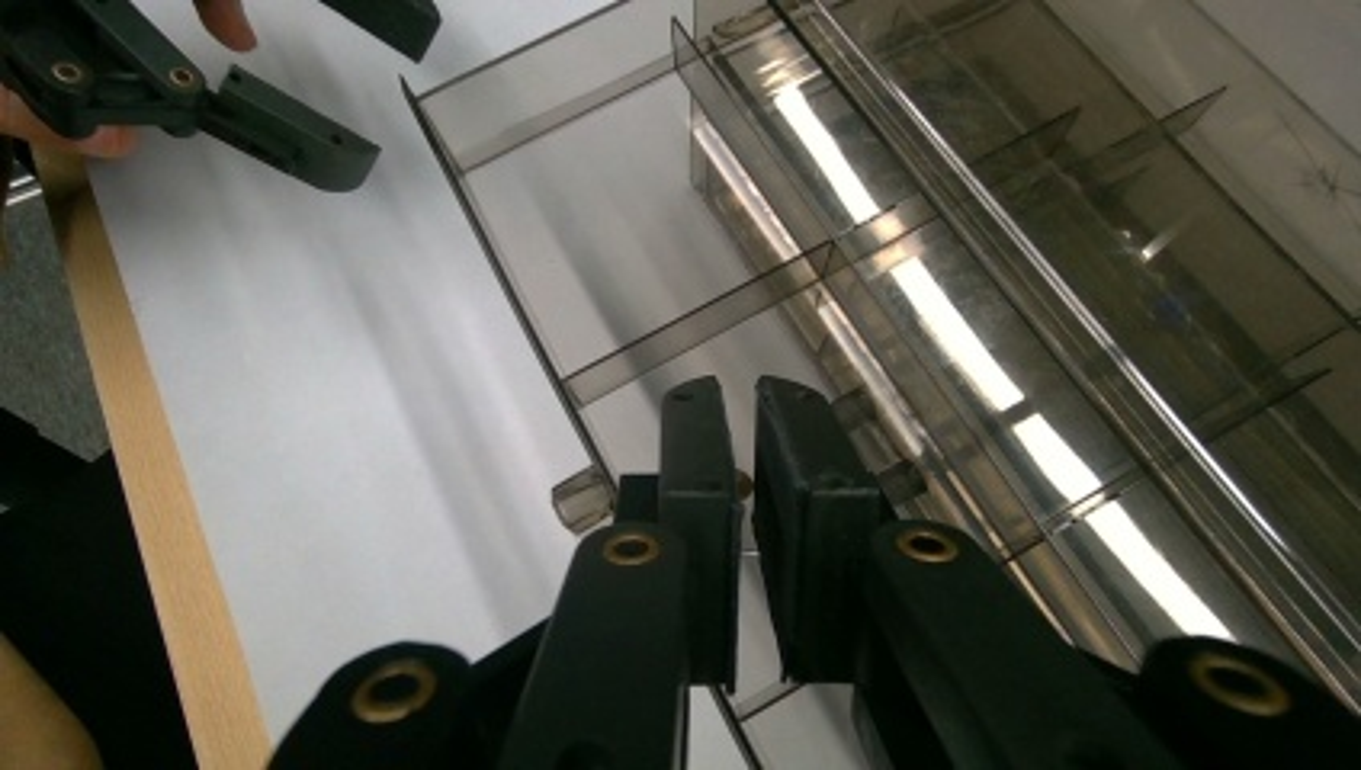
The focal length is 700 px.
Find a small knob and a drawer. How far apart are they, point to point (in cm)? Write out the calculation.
Small knob: pixel (582, 495), depth ≈ 13.0 cm
Drawer: pixel (531, 210), depth ≈ 25.4 cm
Gap in the image plane ≈ 9.2 cm
Depth gap = 25.4 − 13.0 = 12.4 cm
Straight-line distance = √(gap in the image plane² + depth gap²) = √(9.2² + 12.4²) = 15.4 cm
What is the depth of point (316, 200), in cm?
25.7
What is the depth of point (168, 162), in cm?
26.3
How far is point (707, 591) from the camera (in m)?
0.08
